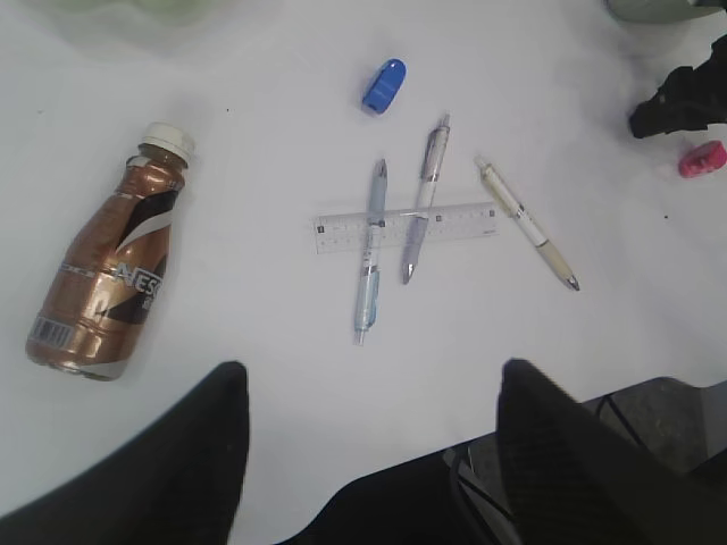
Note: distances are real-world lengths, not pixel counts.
Query: Next, the distance between the point at x=41, y=281 and the point at x=677, y=228. Answer in a sentence.
Result: That's roughly 54.6cm.
Query: The point at x=139, y=45 — depth? Tell me briefly.
Result: Close to 40.4cm.
Query: How distant is the point at x=139, y=45 from the point at x=696, y=327? Tell me briefly.
Result: roughly 54.6cm
Query: Does the point at x=176, y=362 lie beyond 80cm of the camera? Write 1 for yes and 0 for no.
Result: 0
Query: Quick check: how far is the point at x=525, y=487 from the point at x=303, y=76? Answer in a sentence.
Result: I'd say 39.2cm.
Query: What's the camera's distance to the point at x=525, y=487? Tell me briefly.
Result: 10.4cm or so.
Query: Could you estimate how far the point at x=303, y=76 is from the camera? Answer in a sentence.
Result: The camera is 44.1cm from the point at x=303, y=76.
Query: Figure out whether the point at x=41, y=281 or the point at x=677, y=228 is nearer the camera. Answer in a sentence.
Result: The nearer one is the point at x=41, y=281.
